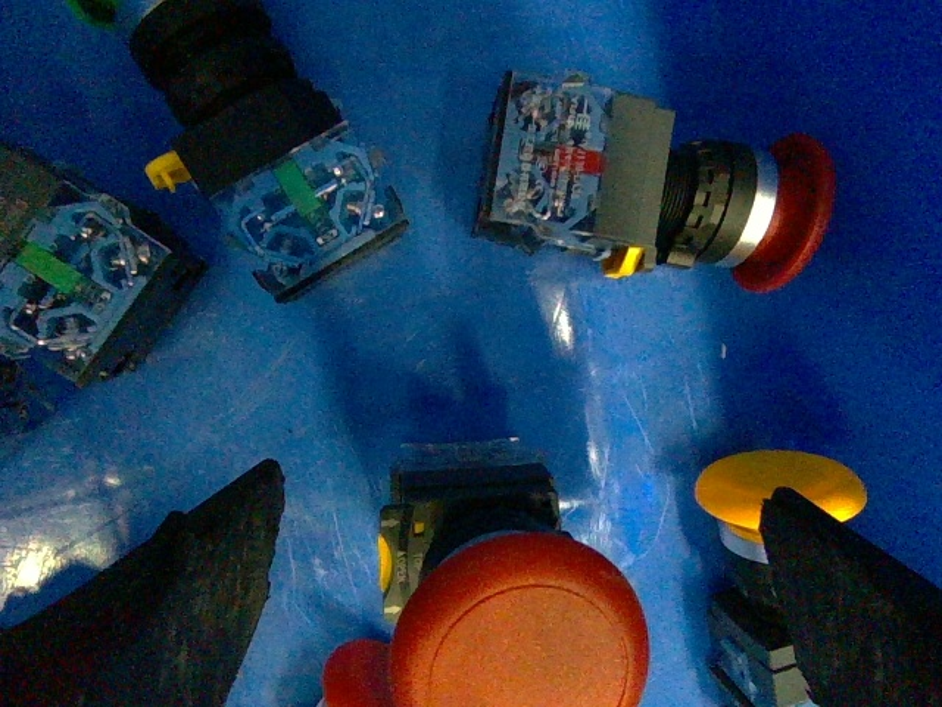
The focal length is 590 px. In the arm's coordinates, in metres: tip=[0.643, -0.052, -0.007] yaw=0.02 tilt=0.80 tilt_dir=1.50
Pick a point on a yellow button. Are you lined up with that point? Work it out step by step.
Yellow button: pixel (745, 479)
Going straight down, the gripper lands at: (506, 490)
Error right in the image ≈ 0.065 m
Error up in the image ≈ 0.005 m
Image right, in the arm's axes = (cos(yaw), sin(yaw)) = (cos(0.02), sin(0.02)) = (1.000, 0.020)
Image up, in the arm's axes = (-sin(yaw), cos(yaw)) = (-0.020, 1.000)
Move = error right × image right + error up × image up = 0.065 × (1.000, 0.020) + 0.005 × (-0.020, 1.000) = (0.065, 0.006) m
Goal = tip + move = (0.643, -0.052) + (0.065, 0.006) = (0.708, -0.046) m
Distance to move = √(0.065² + 0.006²) = 0.065 m
Lined up (within 0.02 m)? 0.065 ≥ 0.02, so no
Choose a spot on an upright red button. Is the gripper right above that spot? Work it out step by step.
Upright red button: pixel (518, 626)
Going straight down, the gripper lands at: (506, 490)
Error right in the image ≈ -0.004 m
Error up in the image ≈ -0.020 m
Image right, in the arm's axes = (cos(yaw), sin(yaw)) = (cos(0.02), sin(0.02)) = (1.000, 0.020)
Image up, in the arm's axes = (-sin(yaw), cos(yaw)) = (-0.020, 1.000)
Move = error right × image right + error up × image up = -0.004 × (1.000, 0.020) + (-0.020) × (-0.020, 1.000) = (-0.004, -0.020) m
Goal = tip + move = (0.643, -0.052) + (-0.004, -0.020) = (0.639, -0.072) m
Distance to move = √((-0.004)² + (-0.020)²) = 0.02040 m
Lined up (within 0.02 m)? 0.02040 ≥ 0.02, so no
